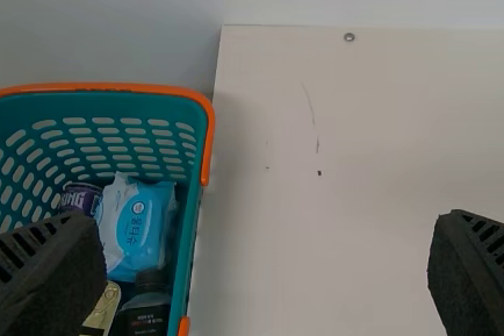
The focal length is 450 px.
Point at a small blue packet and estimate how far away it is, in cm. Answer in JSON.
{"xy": [134, 213], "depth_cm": 59.3}
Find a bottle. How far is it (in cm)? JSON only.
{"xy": [144, 315], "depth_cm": 50.0}
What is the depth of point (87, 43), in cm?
63.3
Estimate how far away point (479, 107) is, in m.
0.543
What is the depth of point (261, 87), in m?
0.551
